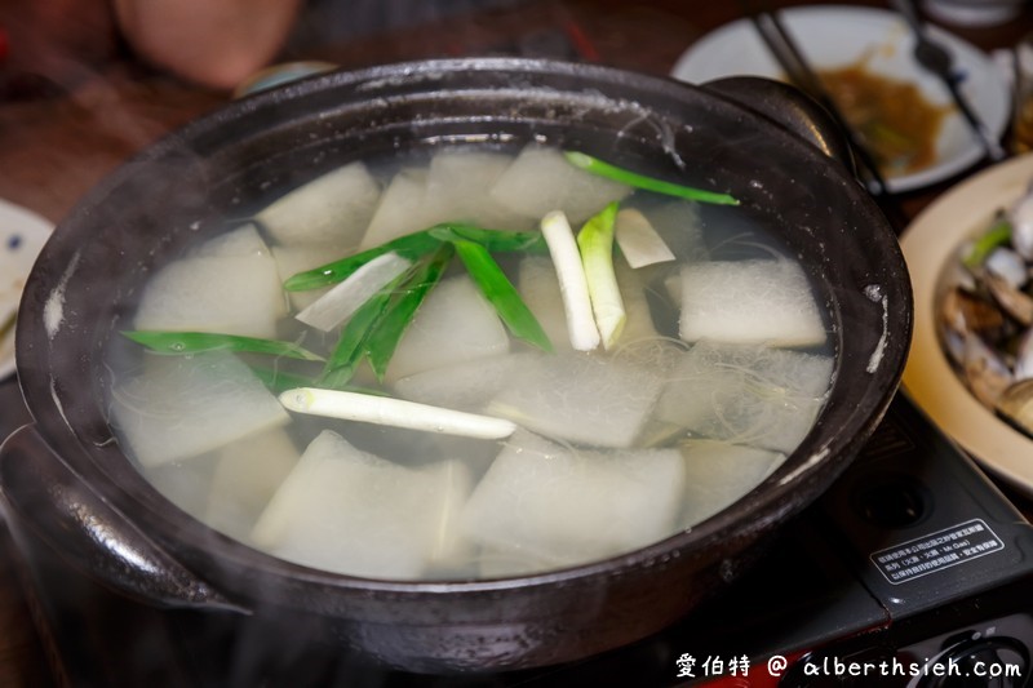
| nearer to lens (the pot rim seen at 611,567 / the scallion green stalk seen at 214,342) | The pot rim. |
| estimated depth of the pot handle seen at 788,112 | 48.6 cm. |
| the chopped spring onion seen at 394,413 depth (from camera) | 44.6 cm. |
